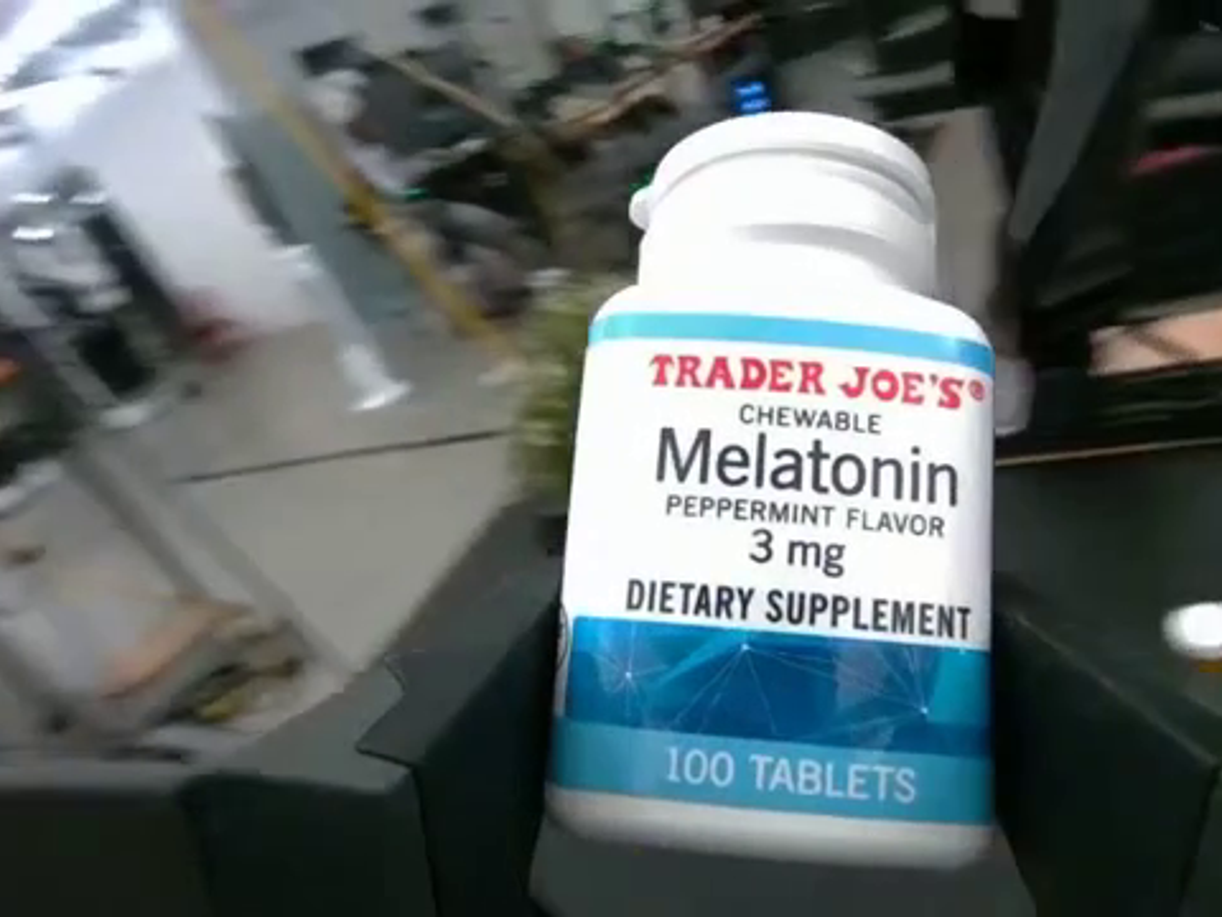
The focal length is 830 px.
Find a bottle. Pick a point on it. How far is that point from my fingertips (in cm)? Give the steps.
Where the fingertips would meet: pixel (752, 611), depth ≈ 11.0 cm
Bottle: pixel (767, 737), depth ≈ 7.8 cm
Ahead = object depth - fingertip depth = 7.8 - 11.0 = -3.2 cm
Right of the fingertips ≈ -0.1 cm
Down from the fingertips ≈ 0.7 cm
Distance = √(ahead² + right² + down²) = √((-3.2)² + (-0.1)² + 0.7²) = 3.3 cm
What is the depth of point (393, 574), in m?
2.672
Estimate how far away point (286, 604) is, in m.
2.804
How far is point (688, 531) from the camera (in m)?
0.083
